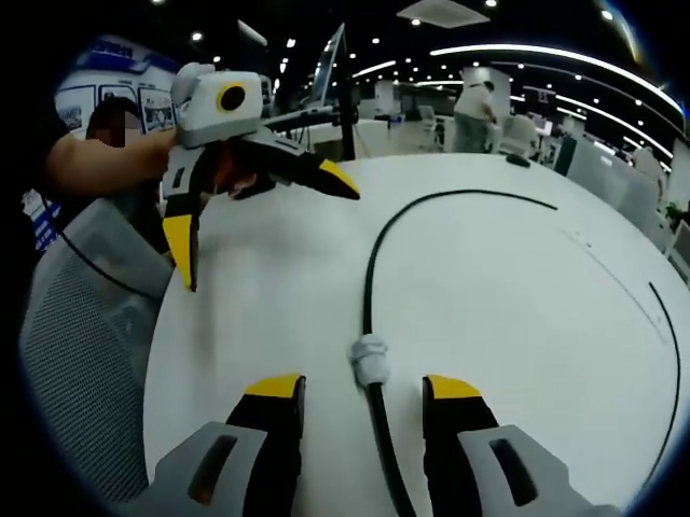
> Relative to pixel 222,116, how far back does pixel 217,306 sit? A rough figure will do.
5 cm
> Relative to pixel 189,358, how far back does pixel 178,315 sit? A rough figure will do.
4 cm
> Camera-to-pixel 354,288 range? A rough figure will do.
20 cm
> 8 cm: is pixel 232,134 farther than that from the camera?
Yep
